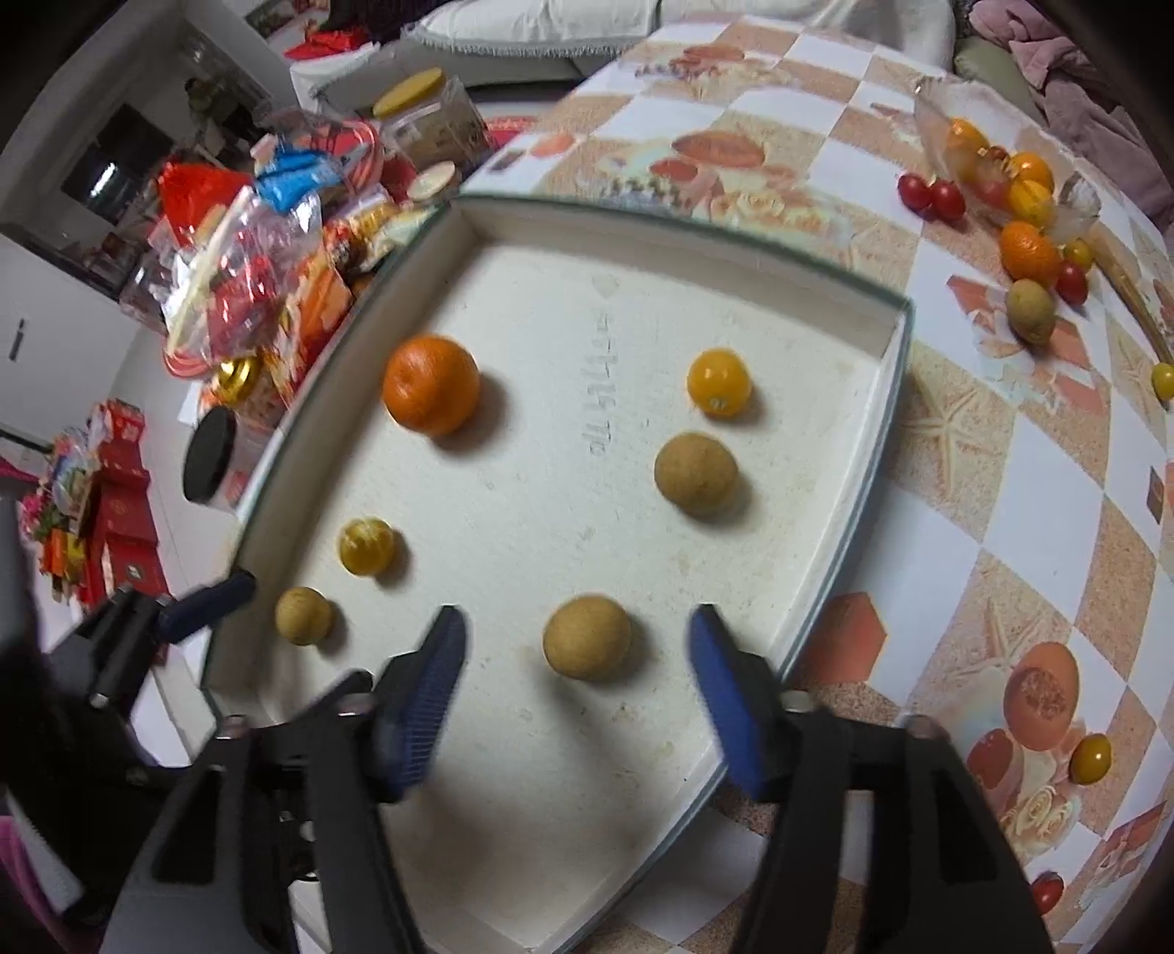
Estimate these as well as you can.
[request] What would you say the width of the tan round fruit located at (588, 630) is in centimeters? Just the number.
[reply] 2.5
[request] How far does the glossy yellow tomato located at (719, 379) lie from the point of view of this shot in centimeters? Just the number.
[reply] 13.3
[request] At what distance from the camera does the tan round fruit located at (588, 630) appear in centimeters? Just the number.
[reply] 12.2
